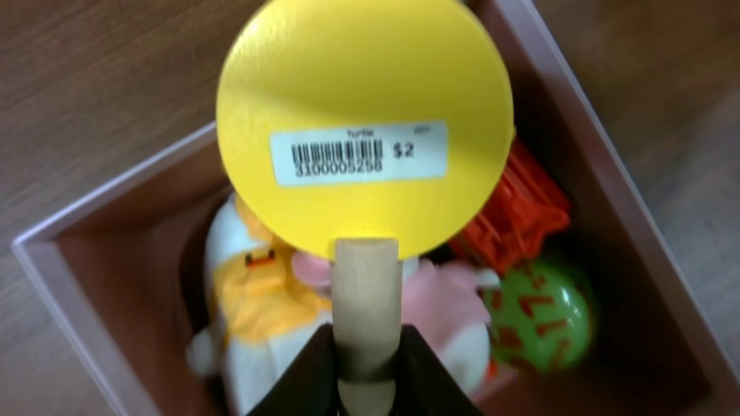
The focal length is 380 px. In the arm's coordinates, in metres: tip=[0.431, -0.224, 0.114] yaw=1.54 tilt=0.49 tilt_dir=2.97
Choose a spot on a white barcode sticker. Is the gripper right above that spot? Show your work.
White barcode sticker: pixel (386, 151)
Where the gripper would land: (367, 341)
Gap right in the image ≈ 0.003 m
Gap up in the image ≈ 0.045 m
Image right, in the arm's axes = (cos(yaw), sin(yaw)) = (cos(1.54), sin(1.54)) = (0.031, 1.000)
Image up, in the arm's axes = (-sin(yaw), cos(yaw)) = (-1.000, 0.031)
Move = gap right × image right + gap up × image up = 0.003 × (0.031, 1.000) + 0.045 × (-1.000, 0.031) = (-0.045, 0.004) m
Target = tip + move = (0.431, -0.224) + (-0.045, 0.004) = (0.386, -0.220) m
Distance to move = √((-0.045)² + 0.004²) = 0.045 m
Lined up (within 0.02 m)? 0.045 ≥ 0.02, so no
